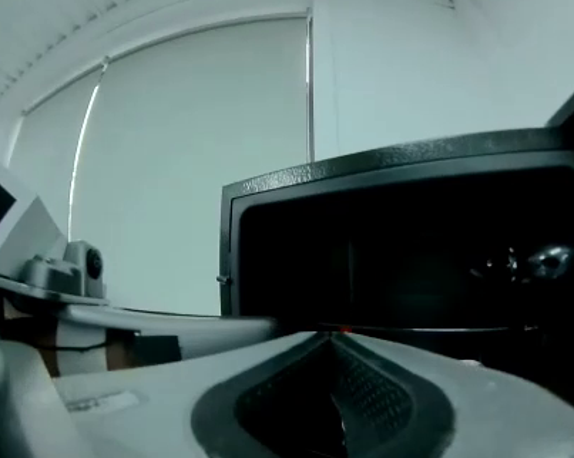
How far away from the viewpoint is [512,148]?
93 mm

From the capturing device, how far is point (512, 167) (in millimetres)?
93

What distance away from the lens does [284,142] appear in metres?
1.003

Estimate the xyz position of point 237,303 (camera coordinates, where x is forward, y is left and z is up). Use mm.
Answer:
(224, 54, -79)

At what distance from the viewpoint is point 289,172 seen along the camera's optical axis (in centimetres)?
19.9

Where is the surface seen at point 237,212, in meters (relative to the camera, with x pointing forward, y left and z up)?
(0.237, 0.055, 0.018)

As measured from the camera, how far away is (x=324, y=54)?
32.96 inches

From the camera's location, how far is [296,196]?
19.2 centimetres

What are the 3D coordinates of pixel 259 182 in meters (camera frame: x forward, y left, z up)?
(0.220, 0.028, 0.047)

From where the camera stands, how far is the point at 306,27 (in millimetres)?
1111

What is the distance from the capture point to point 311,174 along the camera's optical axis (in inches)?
7.29

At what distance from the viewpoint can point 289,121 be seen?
1018mm
